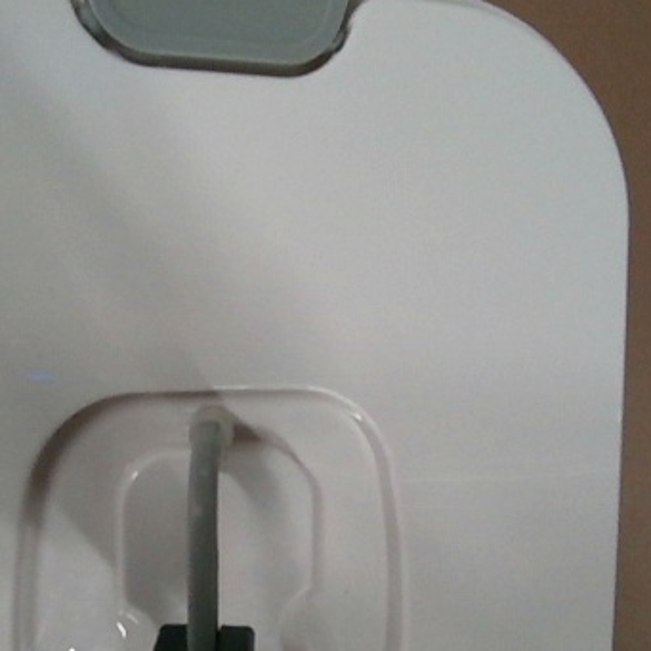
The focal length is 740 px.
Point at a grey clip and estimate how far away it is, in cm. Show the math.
Pixel: (264, 10)
Edges: (84, 10), (346, 10)
Size in the image = 346 - 84 = 262 px
Real size ≈ 6.4 cm
Depth = focal length * real size / size in the image = 740 * 6.4 / 262 = 18.1 cm
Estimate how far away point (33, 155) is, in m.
0.181
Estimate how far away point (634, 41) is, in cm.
42.9
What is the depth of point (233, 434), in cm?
20.1
